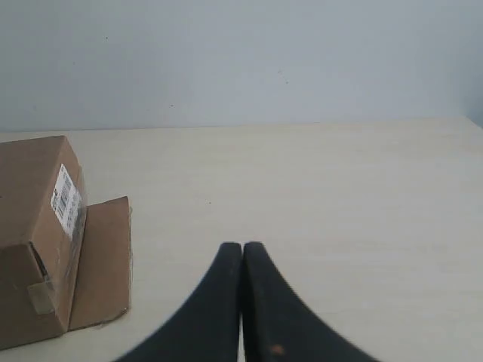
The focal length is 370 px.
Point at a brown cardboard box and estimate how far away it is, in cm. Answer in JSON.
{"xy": [44, 210], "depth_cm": 30.3}
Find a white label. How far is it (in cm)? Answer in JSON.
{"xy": [66, 196], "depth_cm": 36.3}
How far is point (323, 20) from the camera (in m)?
0.60
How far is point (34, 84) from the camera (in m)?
0.65
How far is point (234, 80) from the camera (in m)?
0.66
